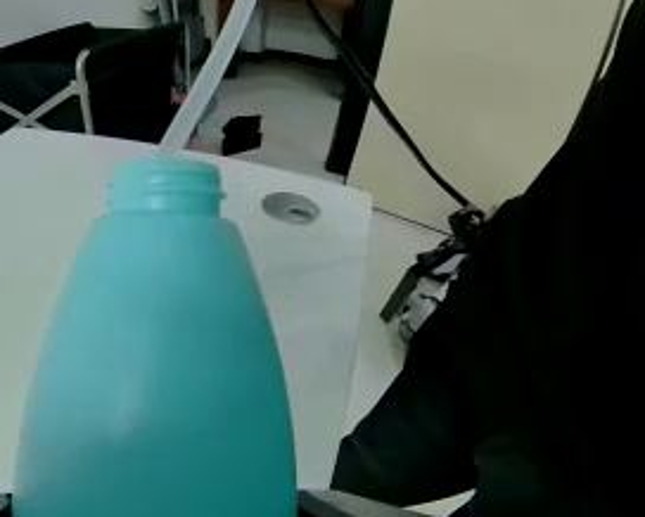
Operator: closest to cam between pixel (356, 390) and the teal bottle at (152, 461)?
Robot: The closer one is the teal bottle at (152, 461).
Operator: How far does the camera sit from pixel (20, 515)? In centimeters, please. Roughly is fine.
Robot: Pixel (20, 515) sits about 4cm away.
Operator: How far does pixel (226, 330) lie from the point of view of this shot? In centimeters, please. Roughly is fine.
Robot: Looks like 6cm.
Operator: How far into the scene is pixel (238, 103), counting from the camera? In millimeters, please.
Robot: Approximately 2772mm.
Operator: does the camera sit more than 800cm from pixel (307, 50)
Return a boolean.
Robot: false
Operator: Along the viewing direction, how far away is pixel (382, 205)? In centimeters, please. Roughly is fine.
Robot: About 192cm.
